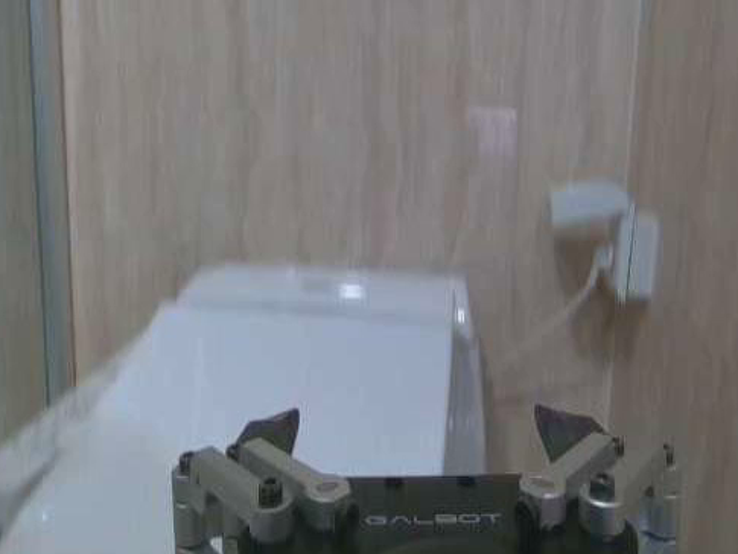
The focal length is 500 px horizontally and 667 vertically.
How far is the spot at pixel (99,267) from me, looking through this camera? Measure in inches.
35.7 in
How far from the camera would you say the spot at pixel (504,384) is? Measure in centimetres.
78.9 cm
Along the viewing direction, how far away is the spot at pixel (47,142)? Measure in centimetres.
92.2 cm
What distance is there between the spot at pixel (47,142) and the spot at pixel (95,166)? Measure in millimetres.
98 mm
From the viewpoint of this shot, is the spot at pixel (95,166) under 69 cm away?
No
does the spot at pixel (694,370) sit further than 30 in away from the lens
No
